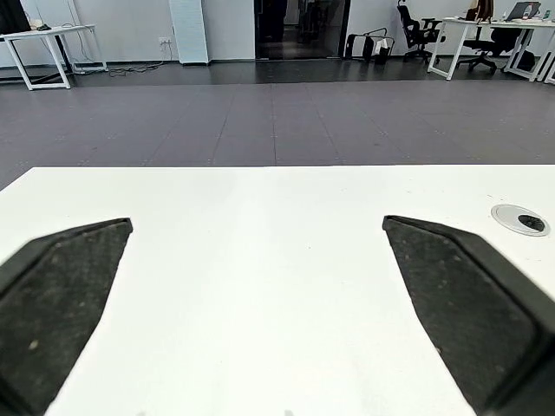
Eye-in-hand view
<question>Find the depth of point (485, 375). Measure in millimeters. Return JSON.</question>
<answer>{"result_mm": 57}</answer>
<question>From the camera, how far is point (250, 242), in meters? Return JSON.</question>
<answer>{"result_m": 0.305}</answer>
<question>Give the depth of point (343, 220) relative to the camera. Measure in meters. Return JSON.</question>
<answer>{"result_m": 0.333}</answer>
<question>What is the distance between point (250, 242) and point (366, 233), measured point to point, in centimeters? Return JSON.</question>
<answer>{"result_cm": 13.9}</answer>
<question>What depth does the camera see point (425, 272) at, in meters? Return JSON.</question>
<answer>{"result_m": 0.076}</answer>
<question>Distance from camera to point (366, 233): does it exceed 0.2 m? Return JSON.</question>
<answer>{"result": true}</answer>
